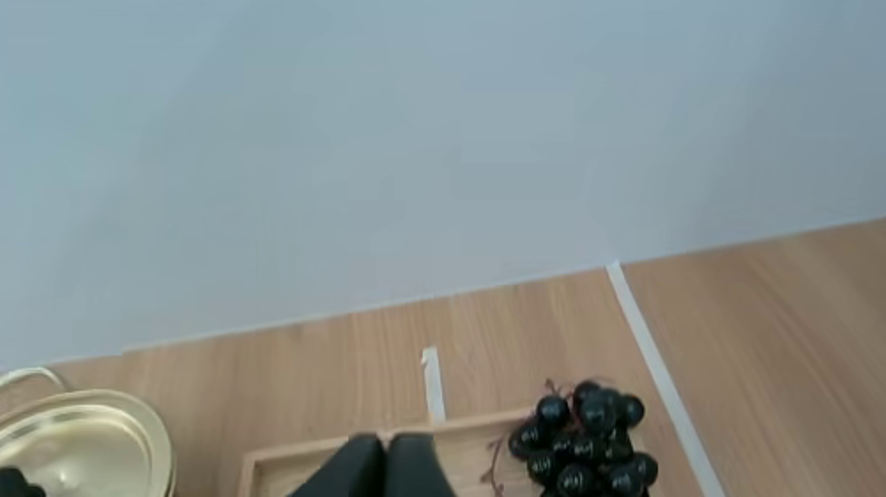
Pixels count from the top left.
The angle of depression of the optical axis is 38 degrees.
